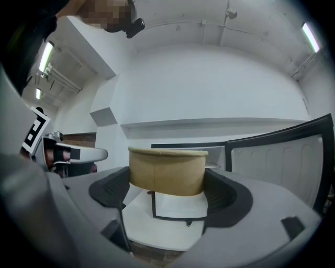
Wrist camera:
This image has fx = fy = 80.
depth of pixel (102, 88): 79.7 centimetres.
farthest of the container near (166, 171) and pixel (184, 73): Pixel (184, 73).
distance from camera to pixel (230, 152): 30.0 centimetres.
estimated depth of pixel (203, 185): 7.3 centimetres.
